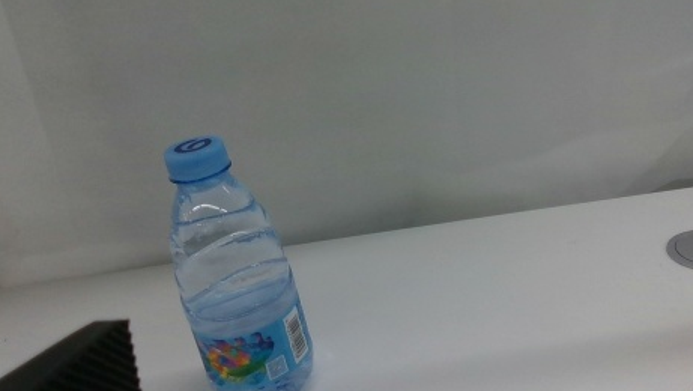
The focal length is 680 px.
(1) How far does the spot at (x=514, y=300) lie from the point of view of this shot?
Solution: Around 46.7 cm.
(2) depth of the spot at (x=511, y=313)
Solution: Around 45.3 cm.
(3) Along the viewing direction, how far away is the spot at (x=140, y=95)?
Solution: Around 55.7 cm.
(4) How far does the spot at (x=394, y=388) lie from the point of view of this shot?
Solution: Around 40.9 cm.
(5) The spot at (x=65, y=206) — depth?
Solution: Around 59.8 cm.
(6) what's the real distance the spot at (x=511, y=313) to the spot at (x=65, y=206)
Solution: Around 38.6 cm.
